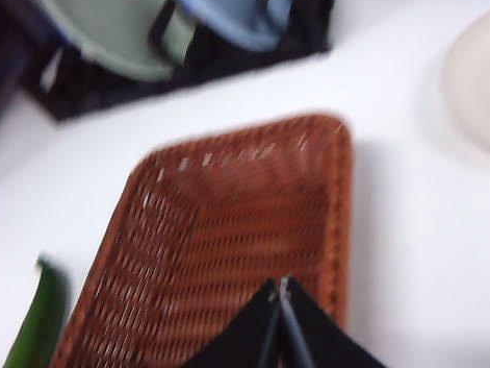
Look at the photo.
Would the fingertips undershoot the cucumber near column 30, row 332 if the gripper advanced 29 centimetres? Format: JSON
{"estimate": false}
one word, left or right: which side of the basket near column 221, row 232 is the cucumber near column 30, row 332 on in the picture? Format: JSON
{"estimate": "left"}
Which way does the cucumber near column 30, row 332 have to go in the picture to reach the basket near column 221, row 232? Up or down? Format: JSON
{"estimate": "up"}
